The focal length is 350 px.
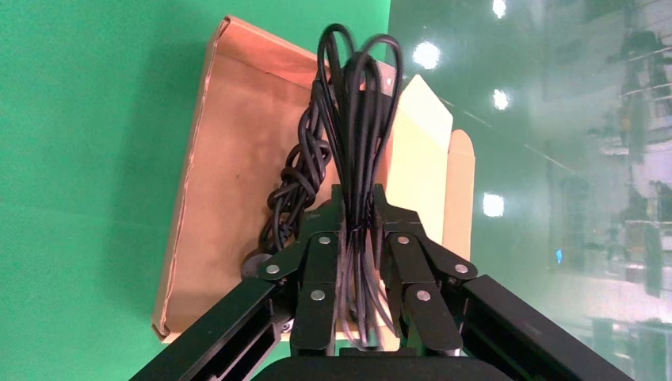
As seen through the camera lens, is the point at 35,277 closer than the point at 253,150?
Yes

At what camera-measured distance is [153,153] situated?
0.898ft

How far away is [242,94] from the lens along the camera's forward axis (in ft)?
1.04

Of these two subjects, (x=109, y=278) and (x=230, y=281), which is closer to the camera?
(x=109, y=278)

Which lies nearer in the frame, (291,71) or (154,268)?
(154,268)

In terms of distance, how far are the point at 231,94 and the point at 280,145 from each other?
0.07 m

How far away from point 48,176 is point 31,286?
0.07 metres

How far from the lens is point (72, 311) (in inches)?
9.27

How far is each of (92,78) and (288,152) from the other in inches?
6.52

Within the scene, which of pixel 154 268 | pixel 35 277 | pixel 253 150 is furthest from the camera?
pixel 253 150

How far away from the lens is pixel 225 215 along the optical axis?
301 millimetres

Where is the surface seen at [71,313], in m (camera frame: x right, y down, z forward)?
(-0.183, 0.082, 0.235)

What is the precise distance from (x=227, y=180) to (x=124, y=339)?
0.470 feet

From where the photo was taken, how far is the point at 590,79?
180.1cm

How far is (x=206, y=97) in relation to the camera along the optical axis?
29.8 cm

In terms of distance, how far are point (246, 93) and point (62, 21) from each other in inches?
5.44

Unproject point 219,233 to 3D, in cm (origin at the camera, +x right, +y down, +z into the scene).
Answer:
(-10.2, 3.4, 29.7)

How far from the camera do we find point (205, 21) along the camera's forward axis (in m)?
0.31

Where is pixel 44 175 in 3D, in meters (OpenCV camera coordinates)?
(-0.199, -0.013, 0.232)

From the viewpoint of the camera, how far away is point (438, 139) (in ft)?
1.45

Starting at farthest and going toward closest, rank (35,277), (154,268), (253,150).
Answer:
(253,150) > (154,268) > (35,277)

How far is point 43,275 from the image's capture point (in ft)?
0.75

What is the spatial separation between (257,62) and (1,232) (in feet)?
0.73
